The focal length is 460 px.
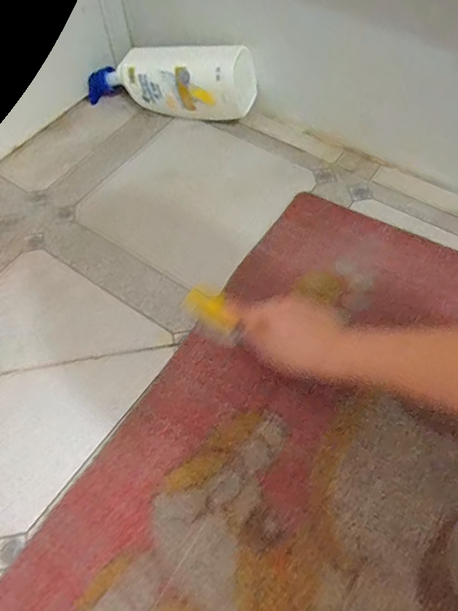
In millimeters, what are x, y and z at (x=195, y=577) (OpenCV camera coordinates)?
(-28, 229, 385)

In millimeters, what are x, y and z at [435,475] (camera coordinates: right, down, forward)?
(187, 154, 416)

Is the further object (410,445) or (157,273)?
(157,273)

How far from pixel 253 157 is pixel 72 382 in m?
0.388

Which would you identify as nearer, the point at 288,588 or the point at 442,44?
the point at 288,588

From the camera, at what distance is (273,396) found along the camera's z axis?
18.15 inches

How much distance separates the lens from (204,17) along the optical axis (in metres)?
0.670

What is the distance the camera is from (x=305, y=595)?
377 millimetres

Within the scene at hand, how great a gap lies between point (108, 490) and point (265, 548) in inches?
5.94

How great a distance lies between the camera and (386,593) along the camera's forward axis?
0.375 metres

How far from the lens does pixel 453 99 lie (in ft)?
1.706

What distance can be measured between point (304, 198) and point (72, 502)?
44.2 centimetres

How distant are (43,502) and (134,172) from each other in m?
0.427

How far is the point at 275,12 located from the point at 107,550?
640 millimetres

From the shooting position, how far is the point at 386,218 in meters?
0.577

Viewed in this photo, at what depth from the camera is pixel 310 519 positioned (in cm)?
40.3

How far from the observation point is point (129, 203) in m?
0.610

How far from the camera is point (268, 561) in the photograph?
0.390m

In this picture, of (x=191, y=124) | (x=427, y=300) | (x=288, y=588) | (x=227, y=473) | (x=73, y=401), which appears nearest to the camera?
(x=288, y=588)

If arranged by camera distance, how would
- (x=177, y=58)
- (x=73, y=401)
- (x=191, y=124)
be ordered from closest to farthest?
(x=73, y=401) → (x=177, y=58) → (x=191, y=124)

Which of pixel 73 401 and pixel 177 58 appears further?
pixel 177 58

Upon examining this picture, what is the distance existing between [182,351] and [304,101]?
0.410m

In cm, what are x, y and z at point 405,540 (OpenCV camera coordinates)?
(15.2, 20.2, 39.4)
